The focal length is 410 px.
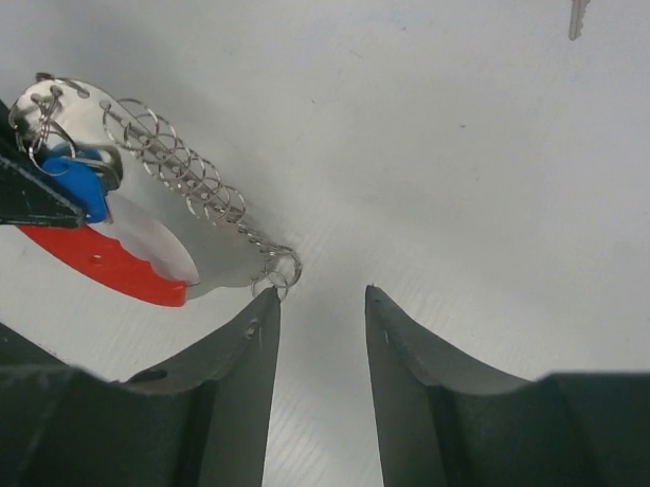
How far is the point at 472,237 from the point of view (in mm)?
260

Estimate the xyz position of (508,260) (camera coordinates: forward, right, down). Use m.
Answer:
(0.258, 0.115, 0.011)

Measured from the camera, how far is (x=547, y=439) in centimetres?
3.5

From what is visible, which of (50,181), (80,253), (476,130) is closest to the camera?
(50,181)

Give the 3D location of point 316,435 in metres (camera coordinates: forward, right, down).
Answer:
(0.250, -0.006, 0.117)

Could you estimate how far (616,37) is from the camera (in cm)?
27.3

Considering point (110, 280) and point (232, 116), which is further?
point (232, 116)

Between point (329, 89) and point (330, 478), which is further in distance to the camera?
point (329, 89)

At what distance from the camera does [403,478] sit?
80 mm

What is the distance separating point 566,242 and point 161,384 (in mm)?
265

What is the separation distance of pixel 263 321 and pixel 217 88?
0.214 m

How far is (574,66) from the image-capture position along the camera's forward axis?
0.889 feet

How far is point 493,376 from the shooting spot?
72 mm

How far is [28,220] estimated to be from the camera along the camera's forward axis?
0.182 metres

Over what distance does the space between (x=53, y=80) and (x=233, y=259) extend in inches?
4.87

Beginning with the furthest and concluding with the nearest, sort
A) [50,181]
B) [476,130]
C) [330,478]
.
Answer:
1. [476,130]
2. [330,478]
3. [50,181]

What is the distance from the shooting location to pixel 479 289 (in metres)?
0.257

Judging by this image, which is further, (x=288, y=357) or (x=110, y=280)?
(x=288, y=357)

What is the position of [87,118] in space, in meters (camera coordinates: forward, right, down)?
(0.169, -0.098, -0.052)

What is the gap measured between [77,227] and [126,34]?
0.162 meters

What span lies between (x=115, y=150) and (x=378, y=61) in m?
0.177

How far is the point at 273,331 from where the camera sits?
0.427 ft

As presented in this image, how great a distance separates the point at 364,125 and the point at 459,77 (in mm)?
71
